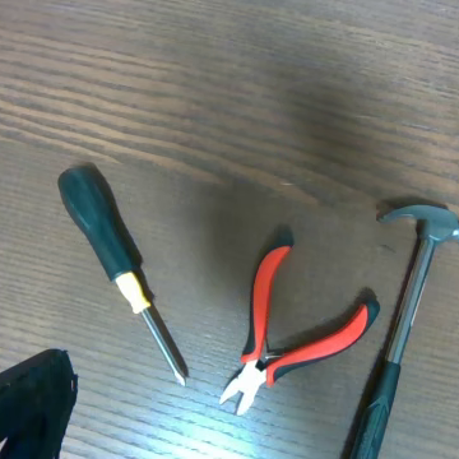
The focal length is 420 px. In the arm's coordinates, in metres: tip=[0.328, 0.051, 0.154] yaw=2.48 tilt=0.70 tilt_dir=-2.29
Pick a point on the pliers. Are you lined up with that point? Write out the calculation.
Pliers: at (264, 367)
Going straight down, the gripper lands at: (260, 349)
Gap right in the image: about 0.002 m
Gap up in the image: about -0.011 m
Image right, in the arm's axes = (cos(yaw), sin(yaw)) = (cos(2.48), sin(2.48)) = (-0.789, 0.614)
Image up, in the arm's axes = (-sin(yaw), cos(yaw)) = (-0.614, -0.789)
Move = gap right * image right + gap up * image up = 0.002 * (-0.789, 0.614) + (-0.011) * (-0.614, -0.789) = (0.005, 0.010) m
Target = tip + move = (0.328, 0.051) + (0.005, 0.010) = (0.333, 0.061) m
Length of the move = sqrt(0.005^2 + 0.010^2) = 0.011 m
Lined up (within 0.02 m)? 0.011 < 0.02, so yes
